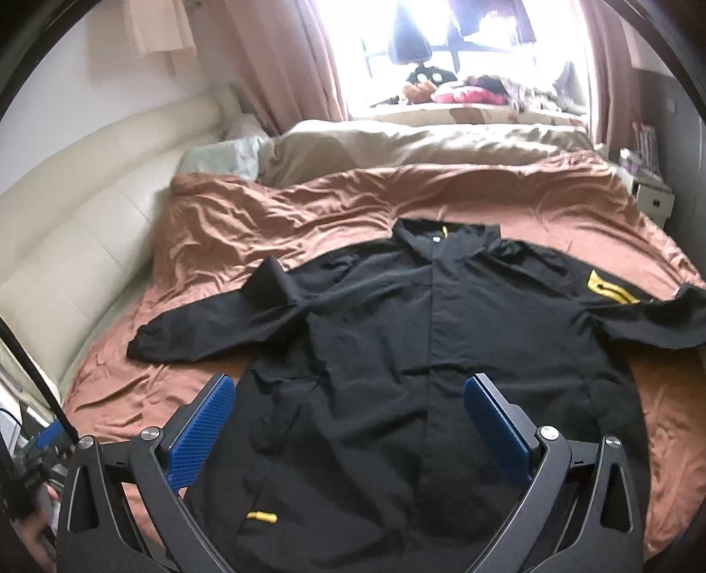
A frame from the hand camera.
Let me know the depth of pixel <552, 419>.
roughly 0.266 m

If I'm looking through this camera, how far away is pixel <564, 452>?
roughly 0.056 m

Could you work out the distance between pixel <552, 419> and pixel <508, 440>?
roughly 0.303 m

